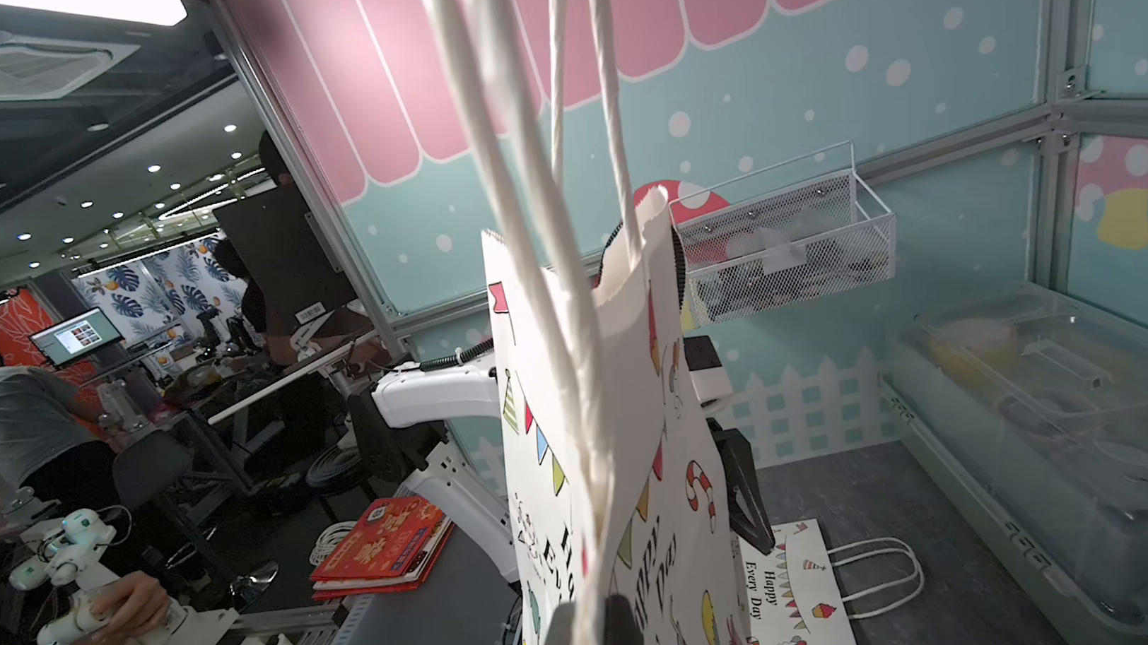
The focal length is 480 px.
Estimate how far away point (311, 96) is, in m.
0.719
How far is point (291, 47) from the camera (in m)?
0.693
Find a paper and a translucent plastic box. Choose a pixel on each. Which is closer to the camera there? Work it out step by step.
Paper: at (800, 625), depth ≈ 58.6 cm
Translucent plastic box: at (1116, 434), depth ≈ 42.7 cm
Comparison: 42.7 < 58.6
Closer to the camera: translucent plastic box
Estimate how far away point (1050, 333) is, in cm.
56.2
